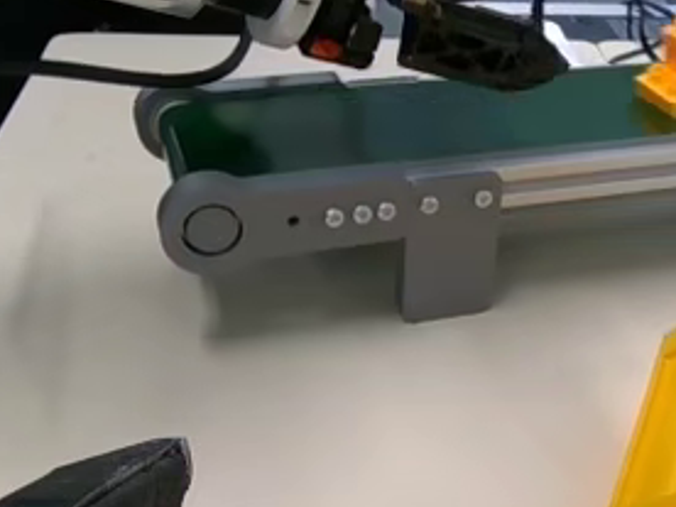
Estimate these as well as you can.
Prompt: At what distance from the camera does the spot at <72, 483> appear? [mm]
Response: Around 83 mm.

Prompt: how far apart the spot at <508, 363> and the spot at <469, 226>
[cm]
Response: Around 5.9 cm.

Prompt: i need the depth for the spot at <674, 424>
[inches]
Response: Around 11.6 in.

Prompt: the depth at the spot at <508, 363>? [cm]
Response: Around 39.4 cm.

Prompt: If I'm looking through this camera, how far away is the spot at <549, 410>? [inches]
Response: Around 14.5 in.

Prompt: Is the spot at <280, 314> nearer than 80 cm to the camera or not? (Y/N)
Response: Y.

